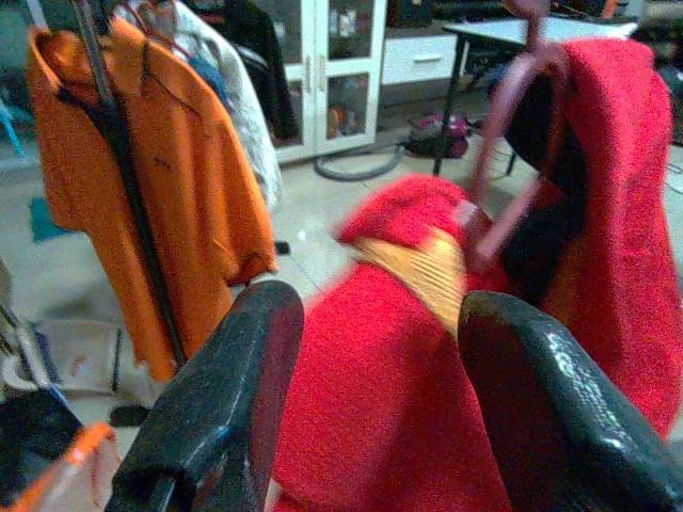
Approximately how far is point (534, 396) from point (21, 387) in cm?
112.6

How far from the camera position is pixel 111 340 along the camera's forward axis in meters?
1.089

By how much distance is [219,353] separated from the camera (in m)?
0.068

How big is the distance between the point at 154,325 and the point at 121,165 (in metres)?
0.304

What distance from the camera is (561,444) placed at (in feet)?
0.197

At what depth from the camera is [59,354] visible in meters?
1.025

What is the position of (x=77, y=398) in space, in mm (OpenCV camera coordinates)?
(-592, 316, 955)

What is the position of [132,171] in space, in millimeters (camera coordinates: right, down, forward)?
(-298, -119, 608)

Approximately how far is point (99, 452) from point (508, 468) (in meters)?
0.699

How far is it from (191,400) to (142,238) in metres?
0.680

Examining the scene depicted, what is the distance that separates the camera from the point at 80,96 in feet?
1.835

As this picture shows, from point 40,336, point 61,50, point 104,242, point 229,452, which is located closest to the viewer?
point 229,452

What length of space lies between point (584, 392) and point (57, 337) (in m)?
1.249

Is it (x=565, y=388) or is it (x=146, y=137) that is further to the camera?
(x=146, y=137)

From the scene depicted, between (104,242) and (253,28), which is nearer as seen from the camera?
(104,242)

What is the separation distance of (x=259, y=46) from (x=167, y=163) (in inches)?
23.62

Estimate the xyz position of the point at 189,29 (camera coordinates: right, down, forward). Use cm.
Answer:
(-26.7, -39.0, 74.2)

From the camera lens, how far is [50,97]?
1.894ft

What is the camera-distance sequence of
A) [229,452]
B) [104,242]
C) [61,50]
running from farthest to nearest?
[104,242] > [61,50] > [229,452]

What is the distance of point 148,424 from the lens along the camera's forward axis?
6.0 centimetres

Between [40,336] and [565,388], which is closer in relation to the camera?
[565,388]

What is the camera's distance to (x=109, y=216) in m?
0.662

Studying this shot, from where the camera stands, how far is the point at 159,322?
77.3 cm
